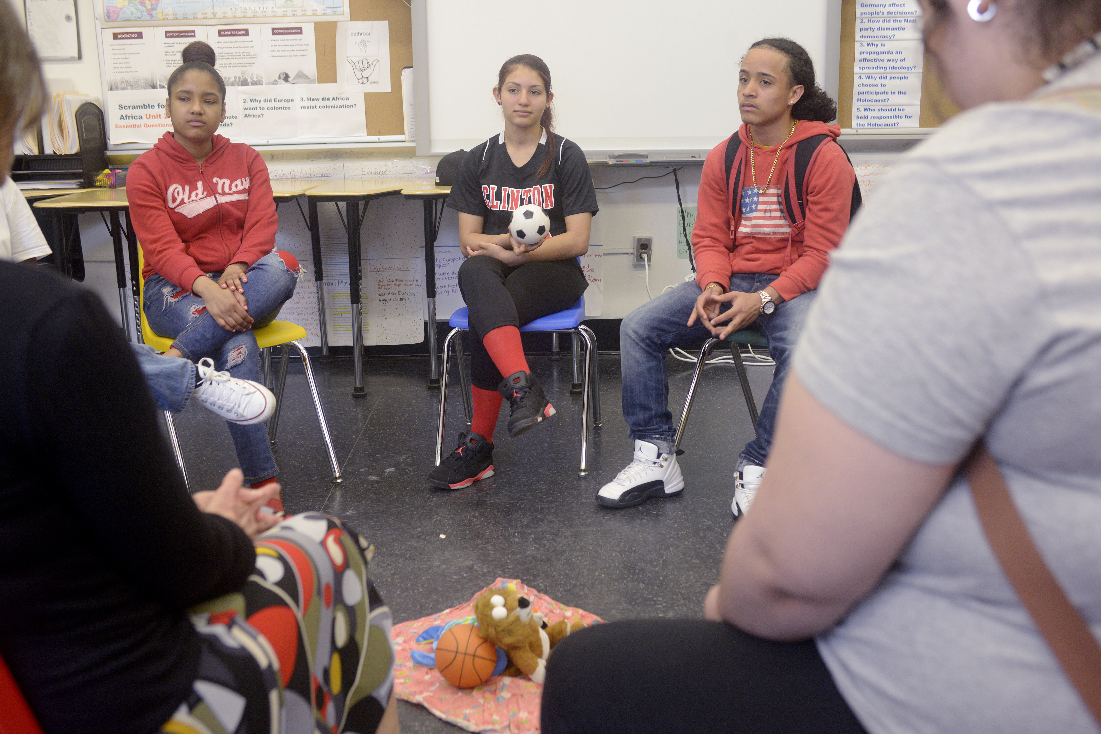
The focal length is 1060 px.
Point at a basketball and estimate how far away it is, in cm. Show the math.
Position in the image: (465, 656)
Edge pixels: (447, 629), (481, 683)
Size in pixels = √((481 − 447)² + (683 − 629)²) = 64 px
Physical size ≈ 13.0 cm
Distance from the camera = focal length × physical size / size in pixels = 1060 × 13.0 / 64 = 215.3 cm
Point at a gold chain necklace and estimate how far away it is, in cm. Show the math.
Position in the image: (773, 161)
Edge pixels: (753, 187), (795, 120)
Size in pixels = √((795 − 753)² + (187 − 120)²) = 79 px
Physical size ≈ 22.6 cm
Distance from the camera = focal length × physical size / size in pixels = 1060 × 22.6 / 79 = 303.2 cm
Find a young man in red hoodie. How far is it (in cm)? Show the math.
Position in the image: (739, 266)
Edge pixels: (633, 504), (811, 65)
Size in pixels = √((811 − 633)² + (504 − 65)²) = 474 px
Physical size ≈ 134.5 cm
Distance from the camera = focal length × physical size / size in pixels = 1060 × 134.5 / 474 = 300.8 cm
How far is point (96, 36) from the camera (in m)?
4.44
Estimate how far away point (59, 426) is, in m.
1.33
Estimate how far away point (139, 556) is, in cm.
139.2
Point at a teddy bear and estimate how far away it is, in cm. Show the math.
Position in the image: (519, 631)
Edge pixels: (481, 594), (546, 657)
Size in pixels = √((546 − 481)² + (657 − 594)²) = 91 px
Physical size ≈ 18.6 cm
Distance from the camera = focal length × physical size / size in pixels = 1060 × 18.6 / 91 = 216.7 cm
